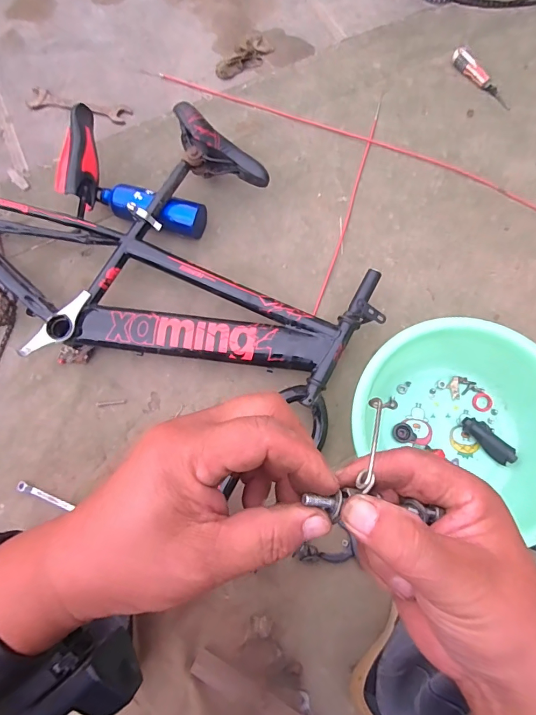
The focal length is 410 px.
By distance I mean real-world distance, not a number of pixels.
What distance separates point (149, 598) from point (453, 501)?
0.494 feet

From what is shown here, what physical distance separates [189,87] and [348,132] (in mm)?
384

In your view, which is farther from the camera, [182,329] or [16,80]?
[16,80]

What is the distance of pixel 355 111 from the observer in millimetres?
940

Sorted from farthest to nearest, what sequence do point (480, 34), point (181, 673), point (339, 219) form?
point (480, 34) → point (339, 219) → point (181, 673)

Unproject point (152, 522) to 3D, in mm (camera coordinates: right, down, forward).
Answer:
(-49, 69, 173)

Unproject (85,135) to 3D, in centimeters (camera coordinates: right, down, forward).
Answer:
(-36.1, -43.9, 81.3)

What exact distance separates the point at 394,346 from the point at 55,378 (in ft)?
2.053

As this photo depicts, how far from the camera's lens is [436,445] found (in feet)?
2.438

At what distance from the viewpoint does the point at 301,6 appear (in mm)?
1002

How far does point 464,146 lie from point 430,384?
54.6 cm

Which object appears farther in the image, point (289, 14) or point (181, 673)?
point (289, 14)

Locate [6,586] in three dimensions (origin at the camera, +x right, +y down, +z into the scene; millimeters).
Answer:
(-118, 103, 184)

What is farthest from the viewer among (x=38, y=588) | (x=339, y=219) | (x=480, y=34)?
(x=480, y=34)

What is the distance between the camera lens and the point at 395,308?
2.671 ft

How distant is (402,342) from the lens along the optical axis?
26.51 inches

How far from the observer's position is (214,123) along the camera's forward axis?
907 millimetres

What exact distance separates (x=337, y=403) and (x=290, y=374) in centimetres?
10.1

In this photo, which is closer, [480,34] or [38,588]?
[38,588]

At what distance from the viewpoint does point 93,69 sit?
0.958m

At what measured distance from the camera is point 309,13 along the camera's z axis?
3.282 ft

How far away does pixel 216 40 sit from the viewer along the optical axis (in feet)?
3.224
